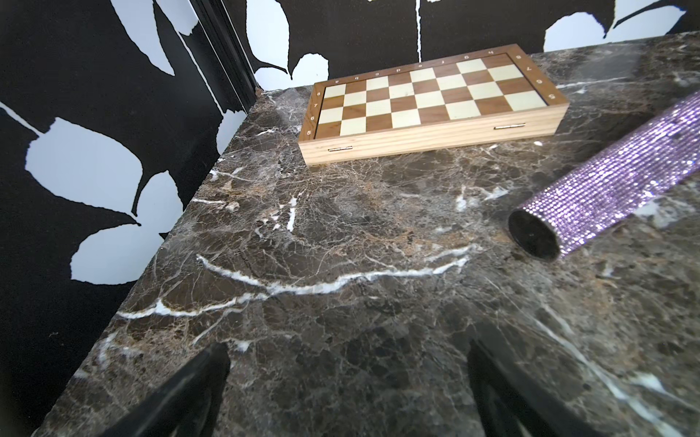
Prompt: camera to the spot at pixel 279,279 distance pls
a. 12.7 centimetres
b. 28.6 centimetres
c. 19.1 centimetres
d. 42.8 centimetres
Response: c. 19.1 centimetres

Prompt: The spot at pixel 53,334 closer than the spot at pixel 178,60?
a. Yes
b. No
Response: a. Yes

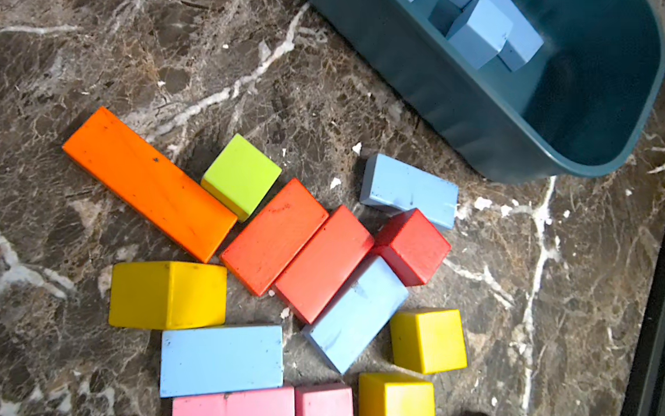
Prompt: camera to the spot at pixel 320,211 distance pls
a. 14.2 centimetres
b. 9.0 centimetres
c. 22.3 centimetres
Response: c. 22.3 centimetres

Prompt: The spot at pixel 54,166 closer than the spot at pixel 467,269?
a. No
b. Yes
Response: b. Yes

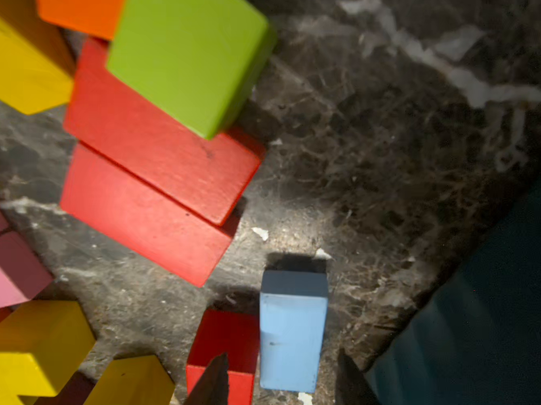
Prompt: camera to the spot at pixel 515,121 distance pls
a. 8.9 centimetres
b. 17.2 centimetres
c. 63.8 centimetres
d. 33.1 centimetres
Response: a. 8.9 centimetres

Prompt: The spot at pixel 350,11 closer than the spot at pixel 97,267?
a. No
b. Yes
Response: b. Yes

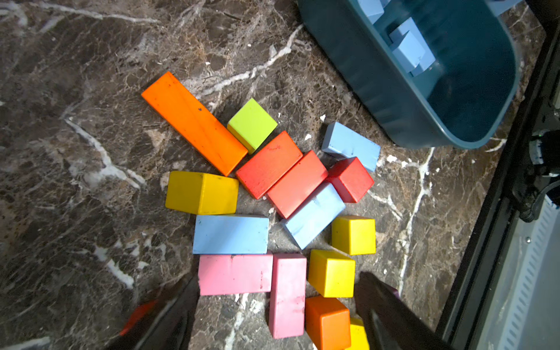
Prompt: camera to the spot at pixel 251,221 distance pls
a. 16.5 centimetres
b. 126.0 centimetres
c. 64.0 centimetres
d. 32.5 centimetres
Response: a. 16.5 centimetres

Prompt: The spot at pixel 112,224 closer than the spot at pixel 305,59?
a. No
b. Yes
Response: b. Yes

